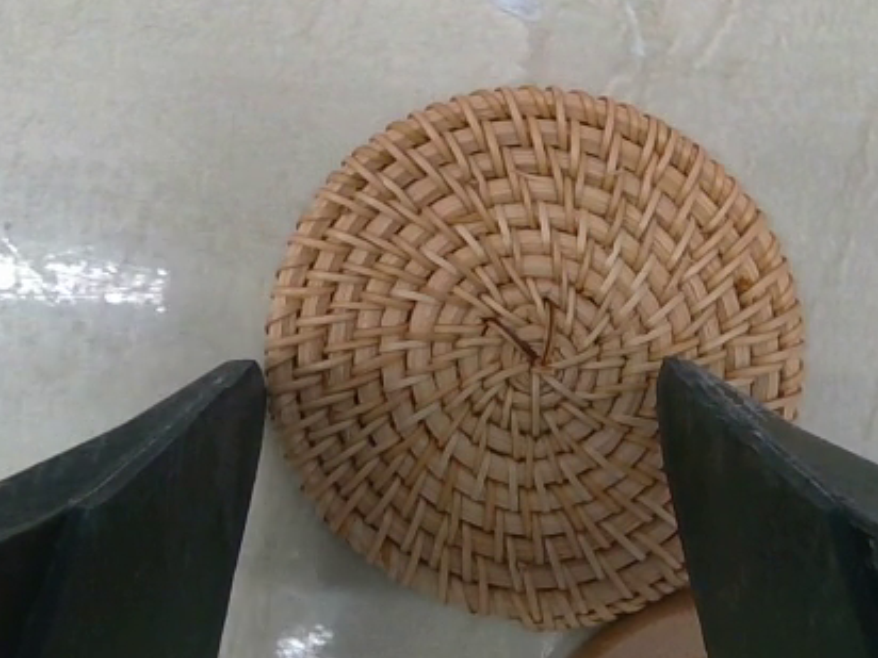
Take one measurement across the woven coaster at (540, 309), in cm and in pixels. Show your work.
Physical size ≈ 9.6 cm
Opposite edges: (385, 569), (670, 128)
Apparent size = √((670 − 385)² + (569 − 128)²) = 525 px
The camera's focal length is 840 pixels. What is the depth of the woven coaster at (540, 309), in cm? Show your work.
Depth = focal length × physical size / apparent size = 840 × 9.6 / 525 = 15.4 cm
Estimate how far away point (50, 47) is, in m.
0.156
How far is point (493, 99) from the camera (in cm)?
15.3
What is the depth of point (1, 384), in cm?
15.6
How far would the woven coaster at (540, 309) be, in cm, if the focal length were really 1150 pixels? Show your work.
Depth = focal length × physical size / apparent size = 1150 × 9.6 / 525 = 21.0 cm
